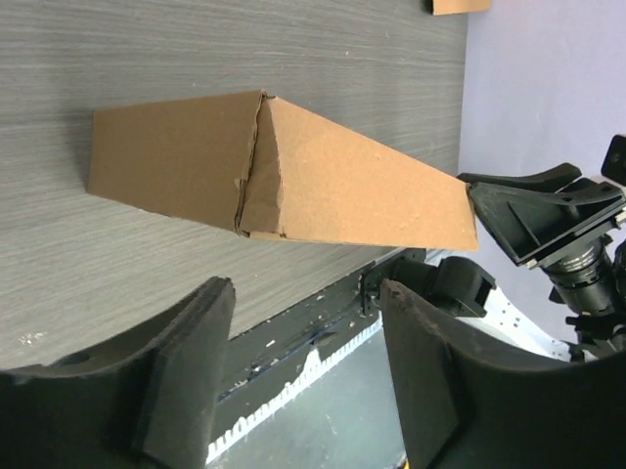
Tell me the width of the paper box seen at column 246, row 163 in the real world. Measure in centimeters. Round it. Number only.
6

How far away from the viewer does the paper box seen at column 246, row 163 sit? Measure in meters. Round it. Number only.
0.16

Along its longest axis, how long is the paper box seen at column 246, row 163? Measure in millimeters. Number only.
285

